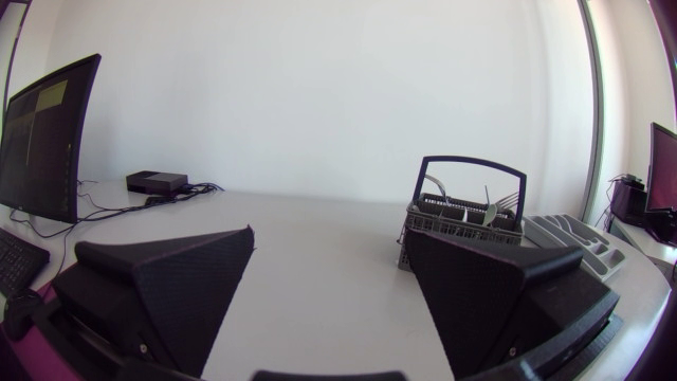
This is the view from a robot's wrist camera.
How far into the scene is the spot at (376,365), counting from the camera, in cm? ~20.4 cm
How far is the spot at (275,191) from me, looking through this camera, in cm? ~82.2 cm
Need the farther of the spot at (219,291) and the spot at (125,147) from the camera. The spot at (125,147)
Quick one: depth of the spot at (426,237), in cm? ~8.4 cm
